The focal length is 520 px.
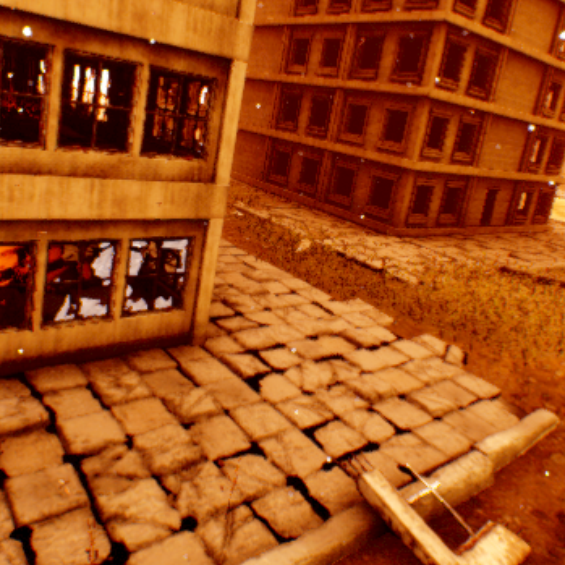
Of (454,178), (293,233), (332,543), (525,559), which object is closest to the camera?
(332,543)

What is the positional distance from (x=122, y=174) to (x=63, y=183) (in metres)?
1.01

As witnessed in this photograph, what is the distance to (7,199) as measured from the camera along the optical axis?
24.6ft

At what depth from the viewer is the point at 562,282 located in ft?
56.1

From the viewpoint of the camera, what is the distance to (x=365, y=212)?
24.7m

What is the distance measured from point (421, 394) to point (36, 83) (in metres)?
17.4

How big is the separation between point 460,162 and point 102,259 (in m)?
18.2

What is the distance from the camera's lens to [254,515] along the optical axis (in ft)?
22.7

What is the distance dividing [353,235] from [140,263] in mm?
11873

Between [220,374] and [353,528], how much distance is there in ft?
12.7

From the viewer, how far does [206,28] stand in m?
8.38

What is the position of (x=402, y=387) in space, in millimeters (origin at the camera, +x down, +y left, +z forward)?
(1985, -2344, 10641)

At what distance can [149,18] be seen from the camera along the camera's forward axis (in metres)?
7.73

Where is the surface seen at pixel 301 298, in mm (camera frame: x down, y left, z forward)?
(351, -518, 14466)

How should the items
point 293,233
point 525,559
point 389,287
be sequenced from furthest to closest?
point 293,233 → point 389,287 → point 525,559

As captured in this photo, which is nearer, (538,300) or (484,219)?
(538,300)

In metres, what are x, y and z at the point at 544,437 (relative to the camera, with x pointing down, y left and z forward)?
(2.73, -4.75, 9.99)

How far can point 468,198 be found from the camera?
25.9 metres

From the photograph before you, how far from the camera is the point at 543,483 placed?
8.95 metres

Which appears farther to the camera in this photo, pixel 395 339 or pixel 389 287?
pixel 389 287

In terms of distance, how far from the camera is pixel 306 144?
26.8 m

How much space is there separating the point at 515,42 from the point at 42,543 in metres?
26.6

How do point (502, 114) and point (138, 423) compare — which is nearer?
point (138, 423)
